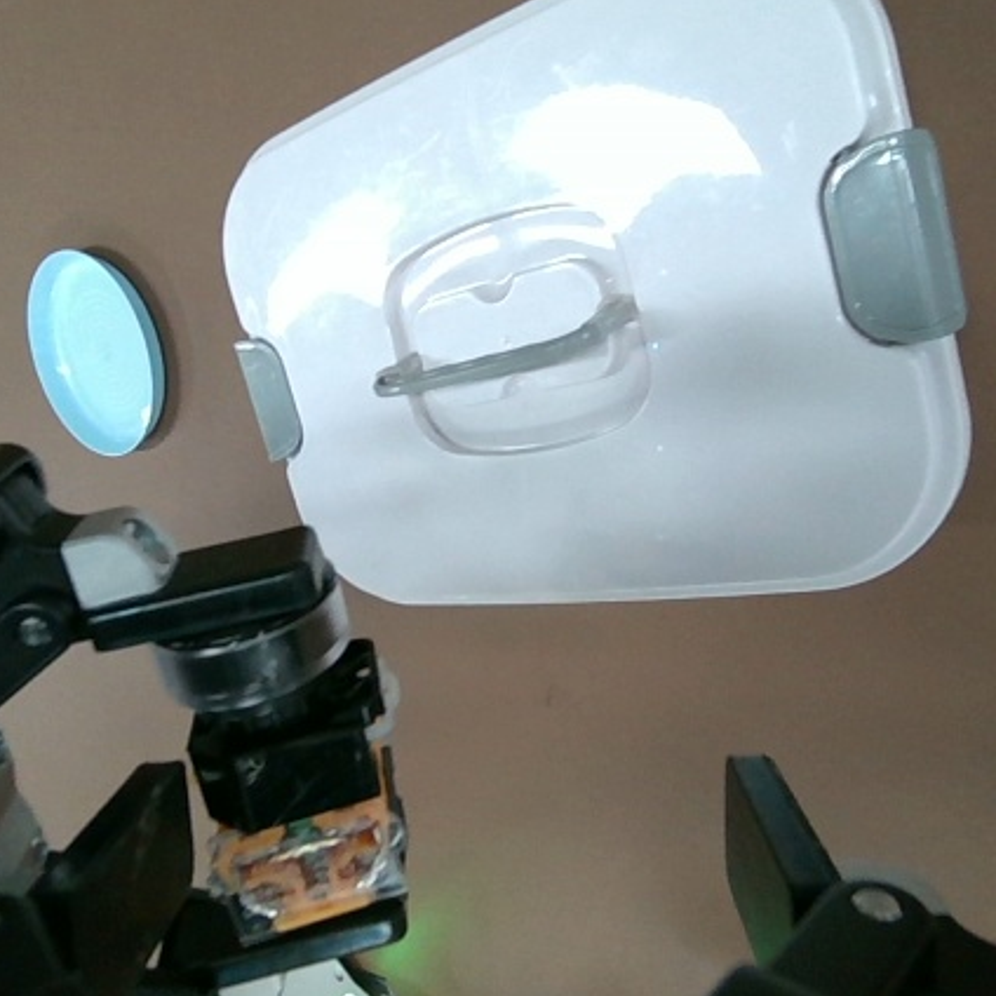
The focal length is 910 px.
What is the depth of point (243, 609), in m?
0.153
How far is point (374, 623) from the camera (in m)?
0.716
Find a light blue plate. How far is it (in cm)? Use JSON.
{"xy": [97, 348], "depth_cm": 80.9}
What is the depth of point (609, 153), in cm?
33.3
